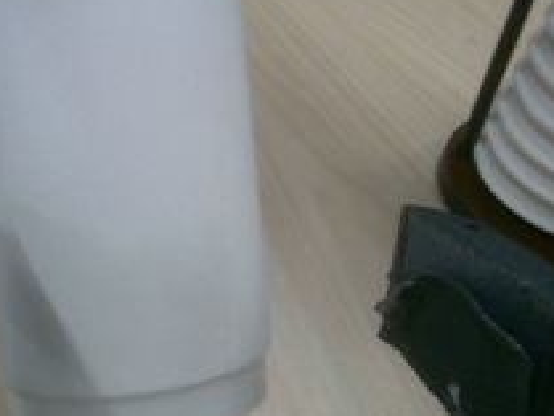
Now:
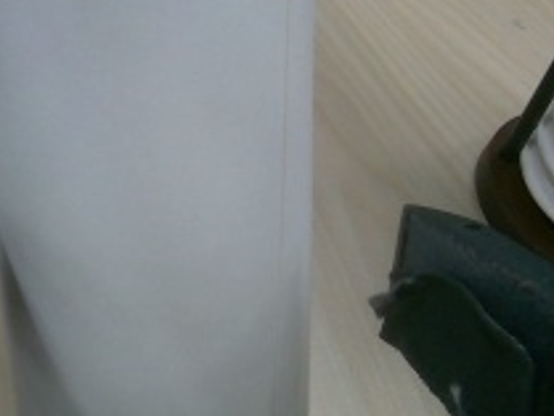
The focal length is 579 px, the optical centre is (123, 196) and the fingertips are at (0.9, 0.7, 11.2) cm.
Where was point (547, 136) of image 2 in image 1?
[494, 132]
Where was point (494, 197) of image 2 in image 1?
[455, 191]
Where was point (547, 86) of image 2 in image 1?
[488, 86]
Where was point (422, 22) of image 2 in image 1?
[382, 42]
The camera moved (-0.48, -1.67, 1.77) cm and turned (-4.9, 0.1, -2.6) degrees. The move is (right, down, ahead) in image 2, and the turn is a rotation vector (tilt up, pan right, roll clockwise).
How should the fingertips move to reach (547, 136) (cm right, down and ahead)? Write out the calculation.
Same point in image 1: (494, 132)
Lens distortion: small
Without the rotation = (494, 132) rotated by (4.9, -0.1, 2.6) degrees = (501, 99)
Parallax in x = 501 - 547 = -46 px
Pixels from centre = 501 - 123 = 378 px
Depth = (focal length * move right - pixels from centre * move ahead) / parallax = (579 * (-0.48) - 378 * 1.77) / (-46) = (-277.92 - 669.06) / (-46) = -946.98 / (-46) = 20.6 cm
Right of the camera ≈ 15.3 cm
Down from the camera ≈ -2.2 cm
From the fingertips = (right, down, depth) - fingertips = (15.3, -2.2, 20.6) - (0.9, 0.7, 11.2) = (14.4, -2.9, 9.4) cm
Is that point where the fingertips would close? no
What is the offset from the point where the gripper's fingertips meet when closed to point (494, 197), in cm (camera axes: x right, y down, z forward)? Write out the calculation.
Same point in image 1: (455, 191)
Lens distortion: small
Without the rotation = (455, 191) rotated by (4.9, -0.1, 2.6) degrees = (456, 156)
Parallax in y = 156 - 197 = -41 px
Pixels from centre = 156 - 196 = -40 px
Depth = (focal length * move down - pixels from centre * move ahead) / parallax = (579 * (-1.67) - (-40) * 1.77) / (-41) = (-966.93 - (-70.8)) / (-41) = -896.13 / (-41) = 21.9 cm
Right of the camera ≈ 14.2 cm
Down from the camera ≈ 0.0 cm
From the fingertips = (right, down, depth) - fingertips = (14.2, 0.0, 21.9) - (0.9, 0.7, 11.2) = (13.3, -0.7, 10.7) cm
Is that point where the fingertips would close? no
